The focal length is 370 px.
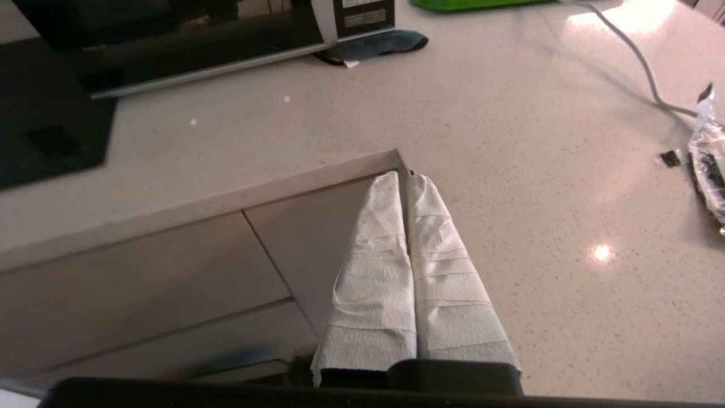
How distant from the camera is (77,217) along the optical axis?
449 millimetres

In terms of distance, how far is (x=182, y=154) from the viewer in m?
0.50

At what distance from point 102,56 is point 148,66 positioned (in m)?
0.06

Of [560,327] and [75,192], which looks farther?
[75,192]

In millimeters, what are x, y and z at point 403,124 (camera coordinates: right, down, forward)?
(56, -112, 506)

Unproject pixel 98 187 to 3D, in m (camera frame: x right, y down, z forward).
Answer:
(-0.349, -0.022, 0.475)

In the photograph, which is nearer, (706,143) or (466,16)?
(706,143)

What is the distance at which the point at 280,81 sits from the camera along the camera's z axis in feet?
1.91

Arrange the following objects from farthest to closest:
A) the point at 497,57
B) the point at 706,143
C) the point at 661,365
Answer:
the point at 497,57 > the point at 706,143 > the point at 661,365

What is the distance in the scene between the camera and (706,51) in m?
0.55

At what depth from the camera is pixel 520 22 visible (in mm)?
644

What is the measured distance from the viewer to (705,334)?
0.32 m

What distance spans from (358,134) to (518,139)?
0.21 meters

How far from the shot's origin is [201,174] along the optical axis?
477 mm

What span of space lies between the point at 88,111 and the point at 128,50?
139 mm

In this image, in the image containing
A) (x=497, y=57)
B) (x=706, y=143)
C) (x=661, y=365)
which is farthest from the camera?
(x=497, y=57)

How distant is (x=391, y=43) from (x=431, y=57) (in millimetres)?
70

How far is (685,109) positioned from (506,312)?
406 mm

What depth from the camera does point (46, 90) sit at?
0.61 m

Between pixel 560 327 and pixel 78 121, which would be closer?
pixel 560 327

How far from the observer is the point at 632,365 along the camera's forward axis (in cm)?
30.9

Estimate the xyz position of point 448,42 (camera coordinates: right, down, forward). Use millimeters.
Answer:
(146, -277, 619)

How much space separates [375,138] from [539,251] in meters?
0.25
